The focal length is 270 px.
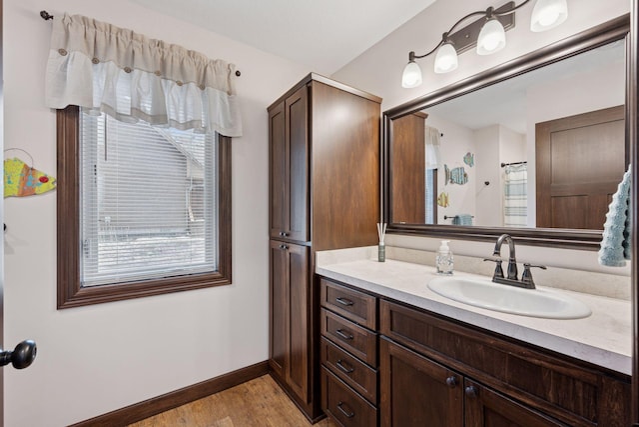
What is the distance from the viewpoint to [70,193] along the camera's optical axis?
1506 millimetres

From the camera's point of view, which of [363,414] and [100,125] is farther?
[100,125]

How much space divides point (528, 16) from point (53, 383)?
3077mm

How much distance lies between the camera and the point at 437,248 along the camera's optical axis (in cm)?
171

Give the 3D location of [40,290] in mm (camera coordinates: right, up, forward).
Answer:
(-1484, -409, 1440)

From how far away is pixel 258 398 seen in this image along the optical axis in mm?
1886

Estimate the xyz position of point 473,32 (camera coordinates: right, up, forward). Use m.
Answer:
(0.85, 1.00, 1.50)

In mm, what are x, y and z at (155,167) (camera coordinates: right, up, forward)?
(-1081, 302, 1782)

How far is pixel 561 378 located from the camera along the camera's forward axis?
75 cm

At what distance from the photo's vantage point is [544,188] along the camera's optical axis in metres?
1.26

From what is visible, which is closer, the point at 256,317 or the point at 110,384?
the point at 110,384

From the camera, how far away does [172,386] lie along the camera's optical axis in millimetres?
1794

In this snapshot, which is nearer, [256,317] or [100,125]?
[100,125]

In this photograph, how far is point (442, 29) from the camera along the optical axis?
166cm

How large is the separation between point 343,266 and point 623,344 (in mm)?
1181

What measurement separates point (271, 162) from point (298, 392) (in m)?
1.64

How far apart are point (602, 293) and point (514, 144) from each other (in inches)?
29.3

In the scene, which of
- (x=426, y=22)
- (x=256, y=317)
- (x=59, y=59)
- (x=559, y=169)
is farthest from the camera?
(x=256, y=317)

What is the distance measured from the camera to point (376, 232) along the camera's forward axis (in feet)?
6.59

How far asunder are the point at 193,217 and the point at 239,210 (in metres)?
0.32

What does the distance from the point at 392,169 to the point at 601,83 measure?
1.08 metres

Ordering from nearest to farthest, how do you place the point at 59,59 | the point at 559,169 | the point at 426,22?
1. the point at 559,169
2. the point at 59,59
3. the point at 426,22

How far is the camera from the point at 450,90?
1.62 metres
